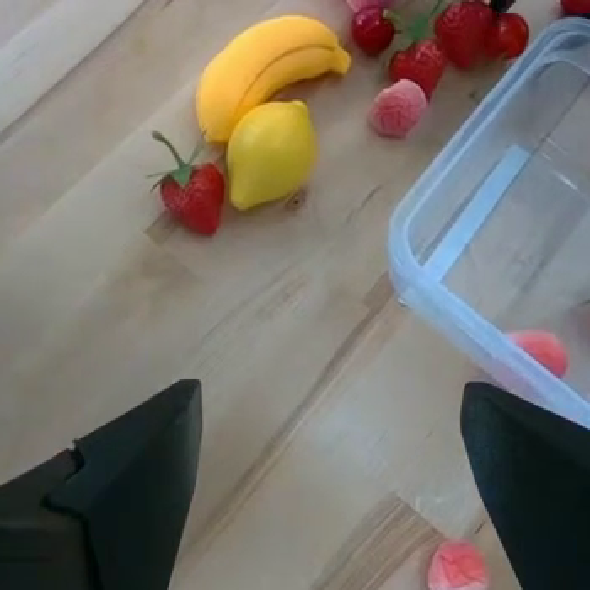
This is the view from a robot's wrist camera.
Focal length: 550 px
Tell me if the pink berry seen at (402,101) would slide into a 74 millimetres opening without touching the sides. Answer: yes
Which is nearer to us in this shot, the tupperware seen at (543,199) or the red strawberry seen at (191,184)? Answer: the red strawberry
